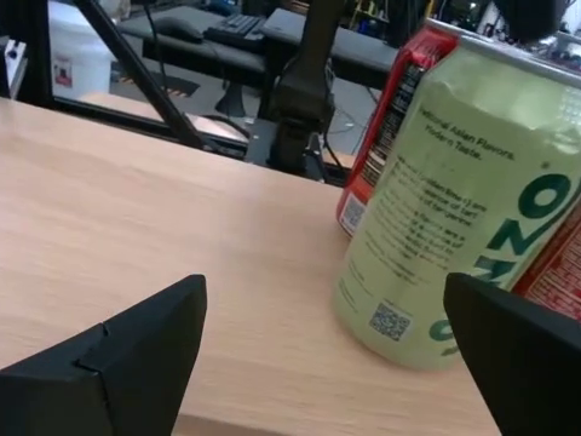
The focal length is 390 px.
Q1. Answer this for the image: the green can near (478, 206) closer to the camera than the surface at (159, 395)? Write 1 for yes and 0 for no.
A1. 0

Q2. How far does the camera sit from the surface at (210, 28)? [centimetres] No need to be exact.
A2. 97

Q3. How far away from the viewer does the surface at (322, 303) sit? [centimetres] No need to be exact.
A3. 19

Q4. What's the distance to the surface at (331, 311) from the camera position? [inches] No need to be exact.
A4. 7

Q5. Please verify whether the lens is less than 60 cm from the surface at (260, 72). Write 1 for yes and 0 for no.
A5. 0

